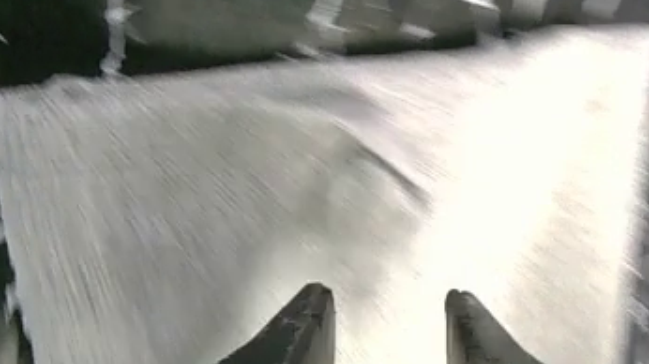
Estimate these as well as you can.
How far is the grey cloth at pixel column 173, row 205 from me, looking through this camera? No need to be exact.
151 mm.
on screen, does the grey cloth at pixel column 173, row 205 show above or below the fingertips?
Above.
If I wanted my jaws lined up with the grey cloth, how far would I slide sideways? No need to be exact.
Left by 46 mm.
